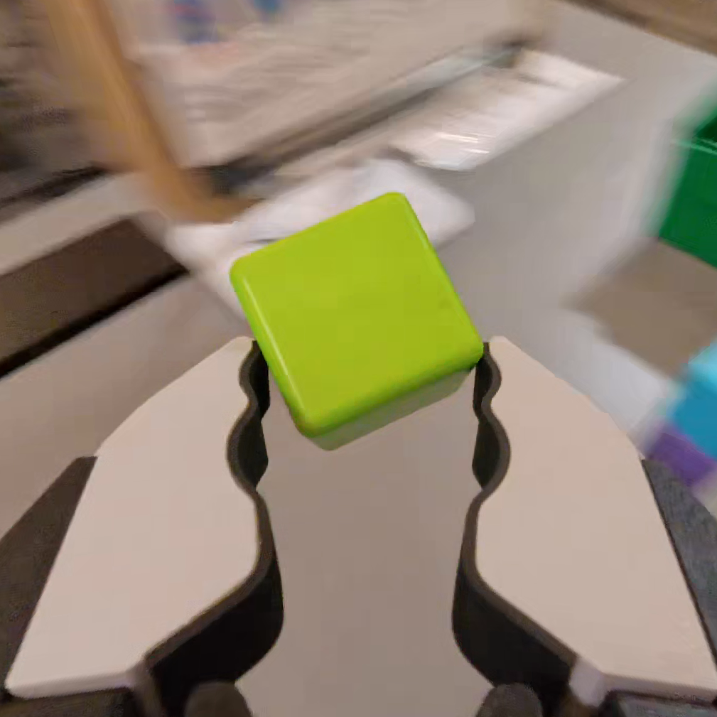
- farther from camera (the point at (381, 506) vs the point at (381, 205)): point at (381, 506)
- depth to the point at (105, 6) (centimetres): 28.8
- the point at (205, 281) camera distance (centimetres): 50.2
